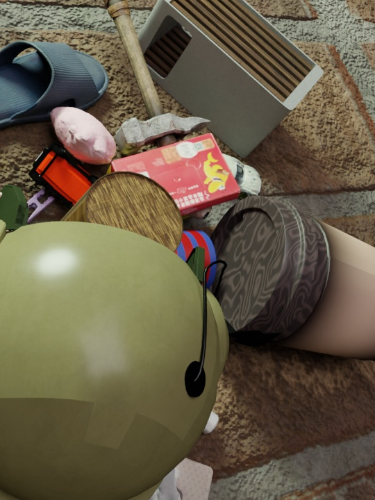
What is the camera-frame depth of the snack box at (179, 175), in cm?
76.2
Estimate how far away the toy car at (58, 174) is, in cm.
75.9
